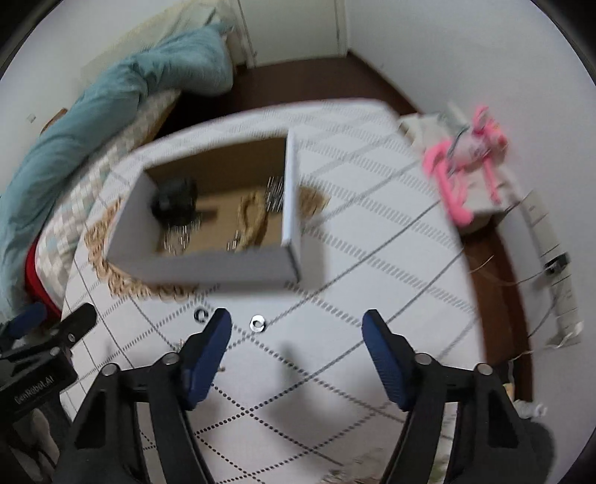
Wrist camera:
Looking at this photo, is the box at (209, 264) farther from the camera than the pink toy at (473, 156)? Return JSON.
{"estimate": false}
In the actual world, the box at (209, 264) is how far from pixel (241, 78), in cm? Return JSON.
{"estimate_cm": 204.6}
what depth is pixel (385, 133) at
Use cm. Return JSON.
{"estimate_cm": 28.2}
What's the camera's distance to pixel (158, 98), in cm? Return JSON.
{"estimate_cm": 56.3}
